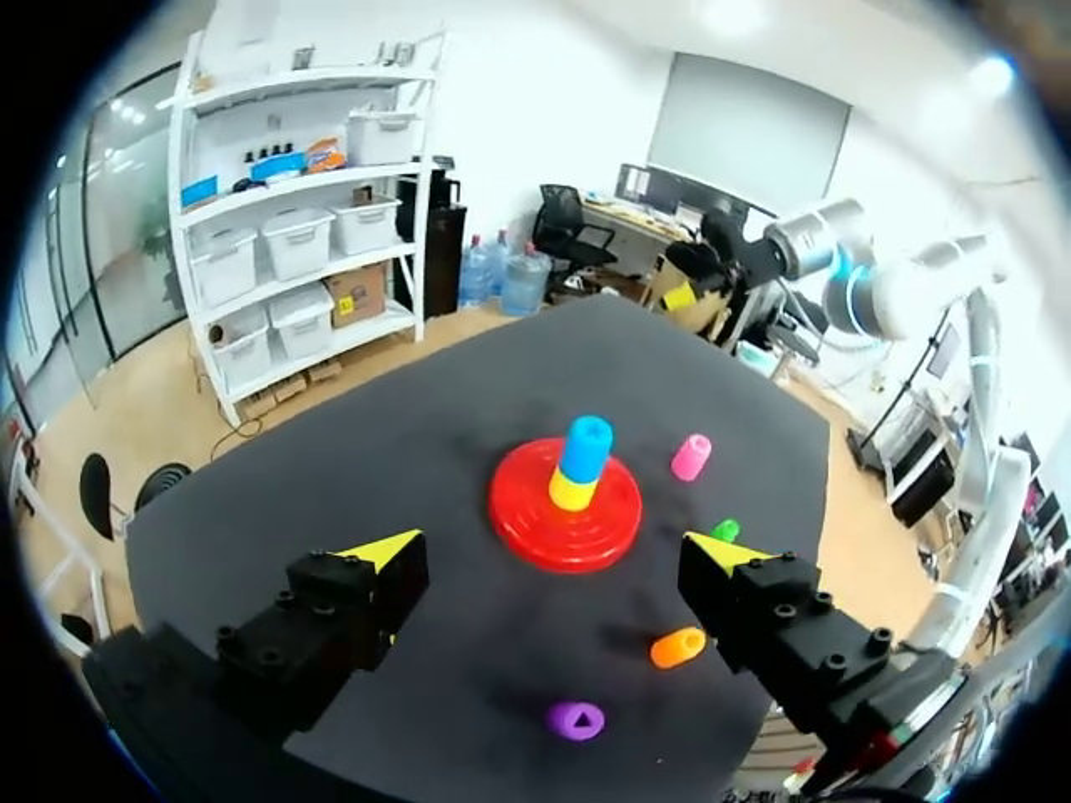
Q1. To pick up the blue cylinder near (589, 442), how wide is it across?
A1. 1.6 inches

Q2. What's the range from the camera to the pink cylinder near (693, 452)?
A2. 17.0 inches

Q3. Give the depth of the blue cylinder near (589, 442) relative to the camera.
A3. 12.1 inches

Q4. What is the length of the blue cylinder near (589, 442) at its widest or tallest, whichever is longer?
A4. 2.6 inches

